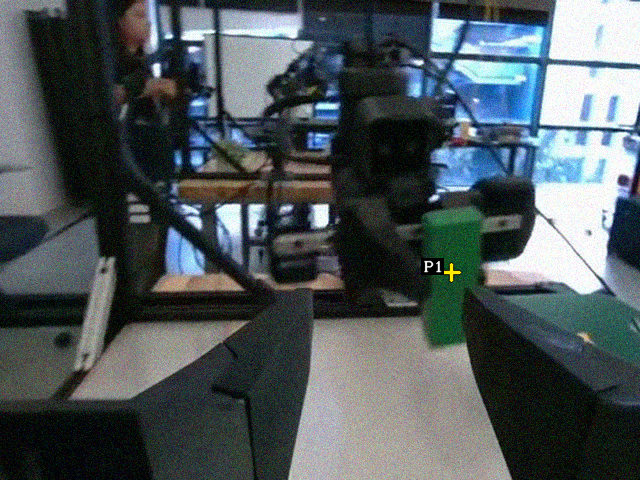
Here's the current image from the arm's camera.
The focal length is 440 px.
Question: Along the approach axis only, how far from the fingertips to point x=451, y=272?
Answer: 9.7 cm or so.

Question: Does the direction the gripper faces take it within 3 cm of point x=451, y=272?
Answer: no

